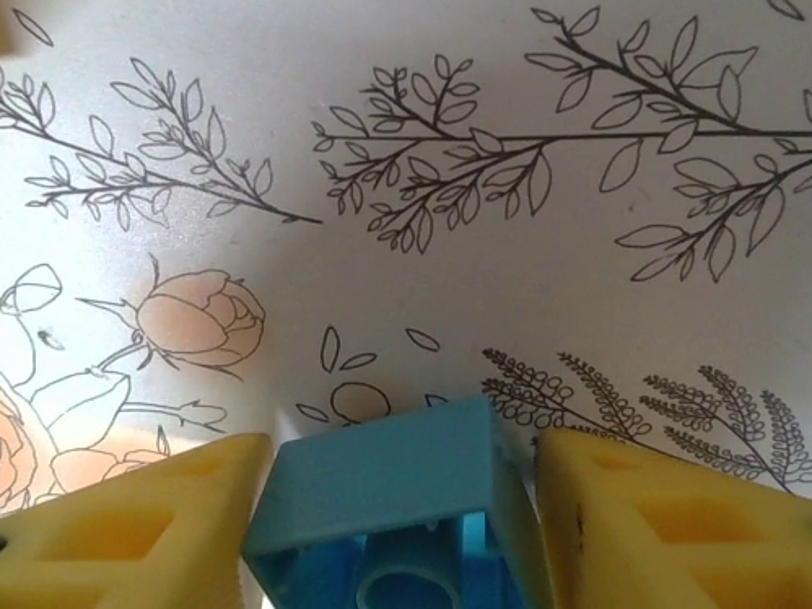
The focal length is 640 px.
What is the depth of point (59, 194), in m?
0.09
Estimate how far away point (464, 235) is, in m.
0.08
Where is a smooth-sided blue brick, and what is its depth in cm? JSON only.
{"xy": [396, 512], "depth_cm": 7.5}
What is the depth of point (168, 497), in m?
0.07
